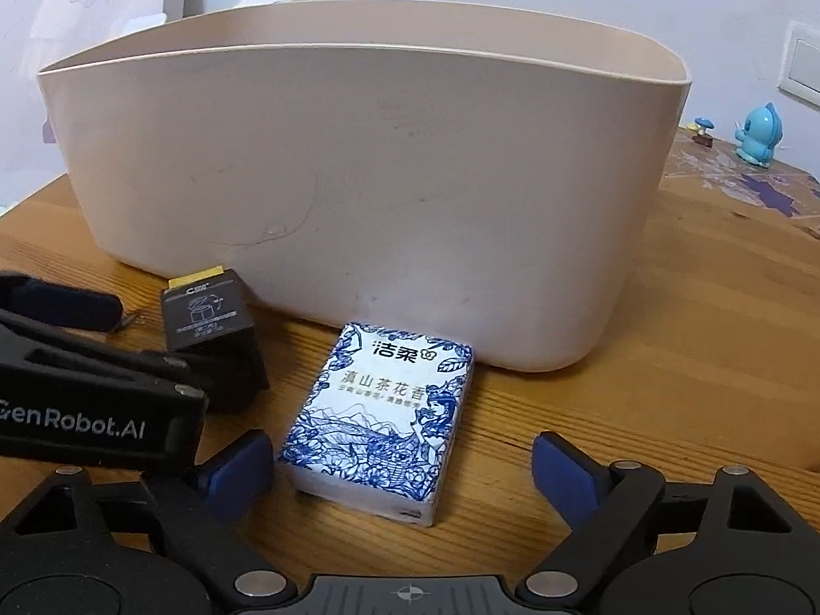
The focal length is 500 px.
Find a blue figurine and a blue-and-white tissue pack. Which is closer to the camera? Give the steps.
Blue figurine: pixel (756, 133), depth ~ 40.2 cm
Blue-and-white tissue pack: pixel (383, 421), depth ~ 14.6 cm
Compare the depths: 14.6 < 40.2
Closer to the camera: blue-and-white tissue pack
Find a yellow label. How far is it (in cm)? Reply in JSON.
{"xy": [197, 278], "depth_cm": 18.3}
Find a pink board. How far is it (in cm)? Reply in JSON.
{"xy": [49, 47], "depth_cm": 60.9}
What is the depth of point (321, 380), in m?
0.158
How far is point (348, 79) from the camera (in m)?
0.118
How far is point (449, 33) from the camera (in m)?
0.276
